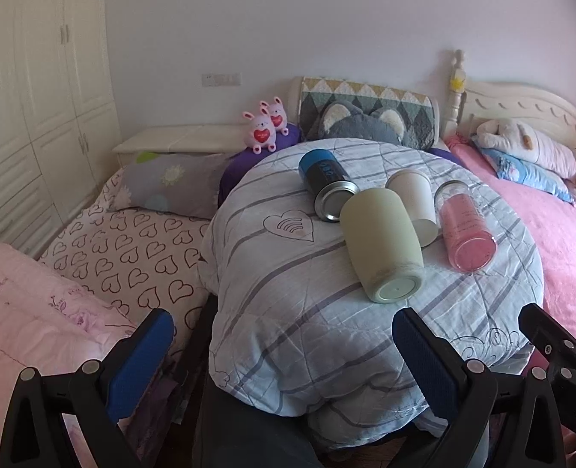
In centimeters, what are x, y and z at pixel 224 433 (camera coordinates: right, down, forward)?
(-8.4, 26.8, 27.3)

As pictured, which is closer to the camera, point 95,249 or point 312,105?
point 95,249

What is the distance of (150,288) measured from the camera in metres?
0.792

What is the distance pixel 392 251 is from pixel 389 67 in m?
1.341

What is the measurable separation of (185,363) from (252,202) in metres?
0.590

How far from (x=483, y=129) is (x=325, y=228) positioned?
131.6 centimetres

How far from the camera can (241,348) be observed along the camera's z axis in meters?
0.295

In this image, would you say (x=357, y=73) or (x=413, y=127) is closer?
(x=413, y=127)

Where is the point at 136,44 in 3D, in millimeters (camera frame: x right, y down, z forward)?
(-1050, -1330, 1260)

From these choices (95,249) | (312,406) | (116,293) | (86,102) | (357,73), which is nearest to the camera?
(312,406)

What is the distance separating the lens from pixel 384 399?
0.232m

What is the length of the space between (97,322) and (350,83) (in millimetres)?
1413

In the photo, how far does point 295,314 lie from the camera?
260 millimetres

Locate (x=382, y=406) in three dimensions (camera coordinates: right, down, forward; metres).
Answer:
(0.107, 0.192, 0.235)

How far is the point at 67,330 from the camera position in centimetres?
40.4

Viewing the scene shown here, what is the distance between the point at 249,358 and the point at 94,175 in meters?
1.994

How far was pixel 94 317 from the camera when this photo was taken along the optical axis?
19.12 inches

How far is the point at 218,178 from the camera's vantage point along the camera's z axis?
1.070 metres

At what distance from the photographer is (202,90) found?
4.691ft

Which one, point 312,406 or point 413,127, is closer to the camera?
point 312,406

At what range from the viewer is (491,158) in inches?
37.70

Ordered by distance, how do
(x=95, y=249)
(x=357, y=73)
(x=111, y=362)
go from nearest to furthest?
1. (x=111, y=362)
2. (x=95, y=249)
3. (x=357, y=73)

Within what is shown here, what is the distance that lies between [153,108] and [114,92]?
0.451 m
